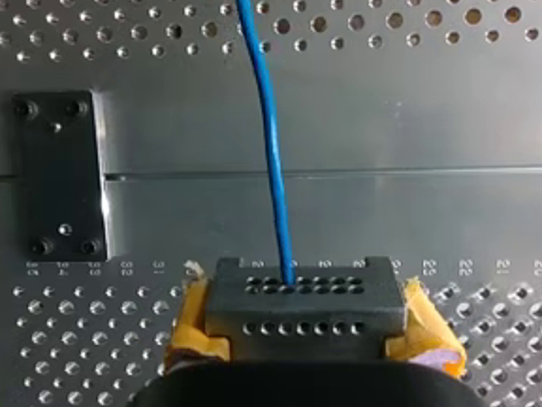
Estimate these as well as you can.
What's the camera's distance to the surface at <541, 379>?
Estimated at 12.6 inches.
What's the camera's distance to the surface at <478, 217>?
Estimated at 12.2 inches.
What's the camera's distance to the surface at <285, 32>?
Estimated at 12.3 inches.
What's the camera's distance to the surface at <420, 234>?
Estimated at 12.5 inches.
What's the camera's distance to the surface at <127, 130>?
Estimated at 13.1 inches.
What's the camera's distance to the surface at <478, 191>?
Estimated at 12.1 inches.
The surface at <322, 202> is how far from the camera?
12.7 inches from the camera.
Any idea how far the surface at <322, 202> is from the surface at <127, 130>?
Approximately 4.7 inches.
